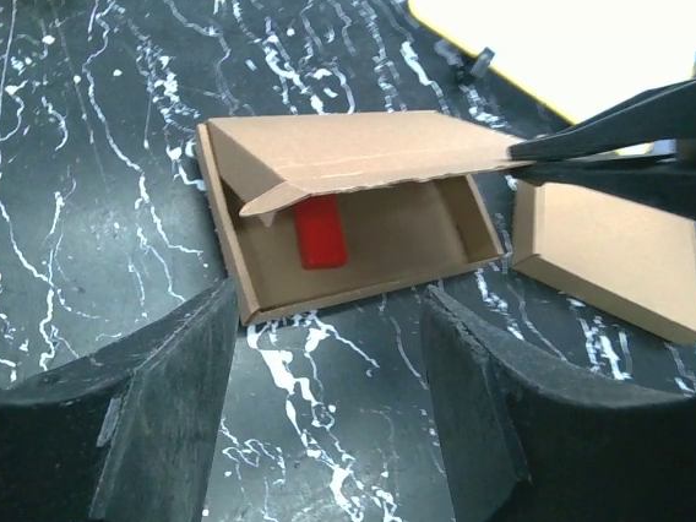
(1) Of the two objects the cardboard at (627,257) and the red block at (317,217), which is at the smaller distance from the gripper's fingertips?
Solution: red block
(2) Taking the cardboard at (627,257) as the fixed target, in which direction, right or left, must the lid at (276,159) travel within the frame?
Solution: right
(3) Starting at the lid in the picture, would you move down or up to reach the cardboard at (627,257)?
Solution: down
(4) Is the cardboard at (627,257) farther from the camera or closer to it than the lid?
Solution: farther
